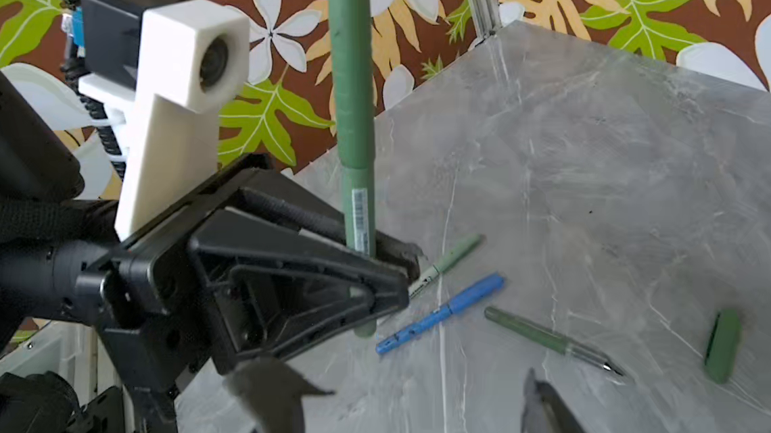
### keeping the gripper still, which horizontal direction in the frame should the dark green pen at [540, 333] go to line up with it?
left

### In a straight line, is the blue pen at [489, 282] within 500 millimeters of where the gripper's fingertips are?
yes

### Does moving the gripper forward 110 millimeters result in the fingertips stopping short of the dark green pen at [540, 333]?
yes

